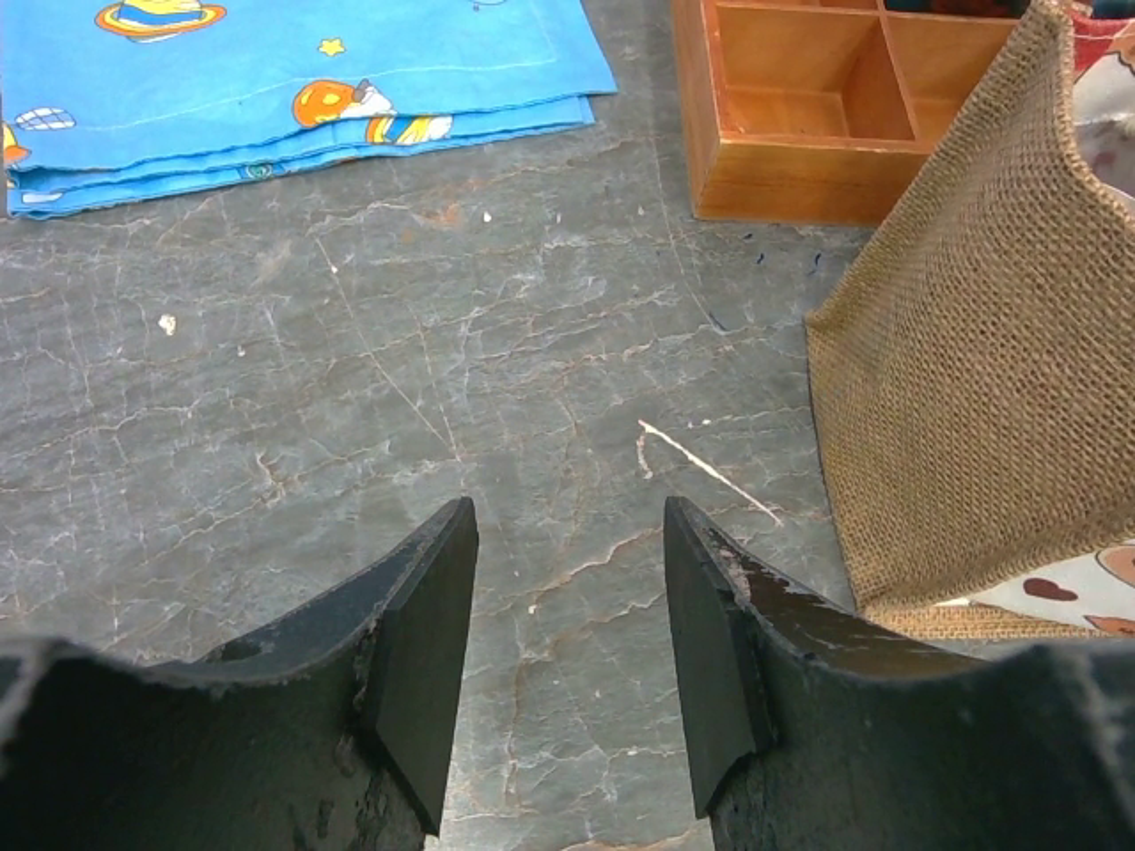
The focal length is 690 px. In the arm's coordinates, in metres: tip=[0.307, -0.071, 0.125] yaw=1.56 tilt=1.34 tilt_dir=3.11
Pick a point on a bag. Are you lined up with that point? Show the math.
Bag: at (970, 346)
Going straight down, the gripper lands at: (547, 613)
Offset right in the picture ~ 0.117 m
Offset up in the picture ~ 0.058 m
Picture right, in the arm's axes = (cos(yaw), sin(yaw)) = (cos(1.56), sin(1.56)) = (0.011, 1.000)
Picture up, in the arm's axes = (-sin(yaw), cos(yaw)) = (-1.000, 0.011)
Move = offset right * picture right + offset up * picture up = 0.117 * (0.011, 1.000) + 0.058 * (-1.000, 0.011) = (-0.057, 0.118) m
Goal = tip + move = (0.307, -0.071) + (-0.057, 0.118) = (0.250, 0.047) m
Length of the move = sqrt((-0.057)**2 + 0.118**2) = 0.131 m
Lined up (within 0.02 m)? 0.131 >= 0.02, so no
